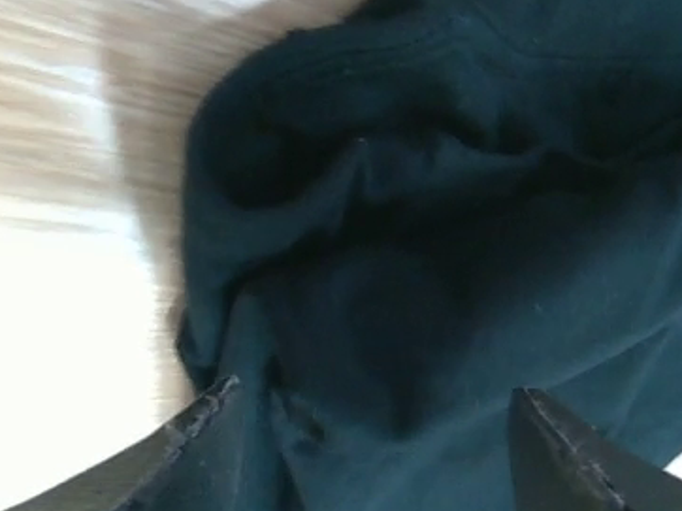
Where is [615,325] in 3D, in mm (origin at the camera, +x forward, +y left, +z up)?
(185, -71, -18)

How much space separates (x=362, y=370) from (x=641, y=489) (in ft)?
0.294

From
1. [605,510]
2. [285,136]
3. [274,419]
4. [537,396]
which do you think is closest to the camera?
[605,510]

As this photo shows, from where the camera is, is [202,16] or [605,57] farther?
[605,57]

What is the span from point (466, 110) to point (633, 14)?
0.058 meters

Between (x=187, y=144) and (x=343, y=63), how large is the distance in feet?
0.120

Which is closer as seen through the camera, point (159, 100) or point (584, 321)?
point (159, 100)

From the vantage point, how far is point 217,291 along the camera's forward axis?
17.4 cm

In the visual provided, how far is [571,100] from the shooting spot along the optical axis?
0.666ft

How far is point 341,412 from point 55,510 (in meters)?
0.091

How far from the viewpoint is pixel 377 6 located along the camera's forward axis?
0.158 m

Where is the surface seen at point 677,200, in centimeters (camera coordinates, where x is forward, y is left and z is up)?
(18.6, -8.7, 1.4)

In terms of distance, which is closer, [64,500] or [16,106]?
[64,500]

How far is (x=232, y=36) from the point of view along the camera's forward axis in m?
0.150

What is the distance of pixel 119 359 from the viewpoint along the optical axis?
187mm

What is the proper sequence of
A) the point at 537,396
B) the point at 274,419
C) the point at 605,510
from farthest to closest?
the point at 274,419
the point at 537,396
the point at 605,510

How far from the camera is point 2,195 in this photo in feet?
0.485

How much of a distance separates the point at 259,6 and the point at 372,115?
0.035 m

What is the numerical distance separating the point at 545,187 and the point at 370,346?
6.9cm

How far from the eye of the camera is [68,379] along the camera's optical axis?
183 millimetres

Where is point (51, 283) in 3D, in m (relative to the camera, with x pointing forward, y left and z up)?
(0.165, 0.062, -0.006)

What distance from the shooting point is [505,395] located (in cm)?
17.6

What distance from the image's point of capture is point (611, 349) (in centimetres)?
19.2
